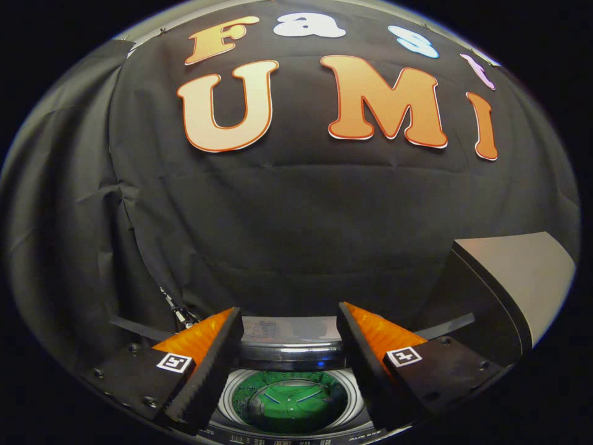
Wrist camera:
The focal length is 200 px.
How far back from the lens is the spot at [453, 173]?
Estimated at 44.7 centimetres.
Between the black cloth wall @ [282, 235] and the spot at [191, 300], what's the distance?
The distance is about 49.5 centimetres.
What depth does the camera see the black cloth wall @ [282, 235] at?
Roughly 56.1 centimetres from the viewpoint.
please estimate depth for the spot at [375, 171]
Around 47.5 centimetres.
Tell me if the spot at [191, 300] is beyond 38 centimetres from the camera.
Yes
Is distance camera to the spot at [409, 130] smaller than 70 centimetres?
Yes
